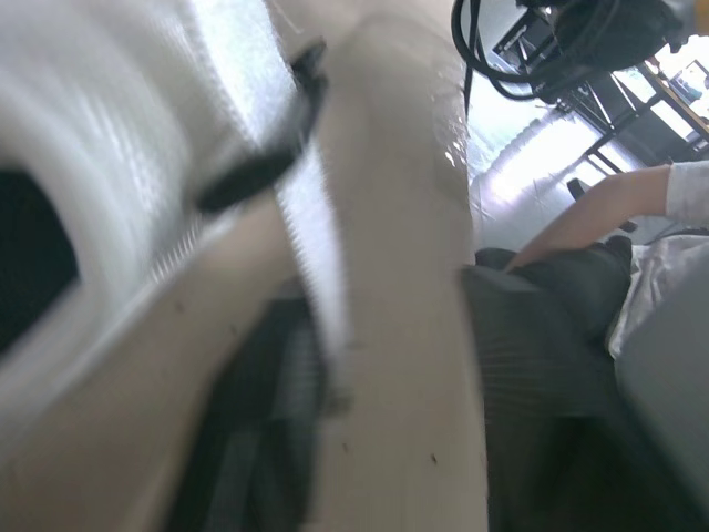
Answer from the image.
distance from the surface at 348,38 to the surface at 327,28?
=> about 0.018 m
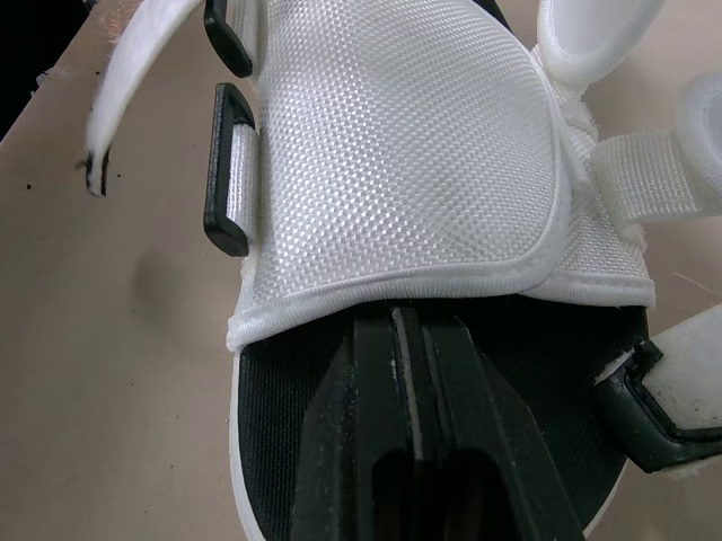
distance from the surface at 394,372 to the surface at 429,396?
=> about 0.006 m
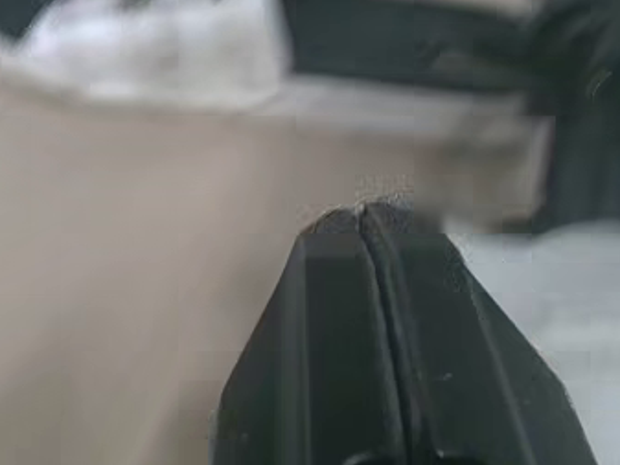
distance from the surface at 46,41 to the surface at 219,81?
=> about 0.072 m
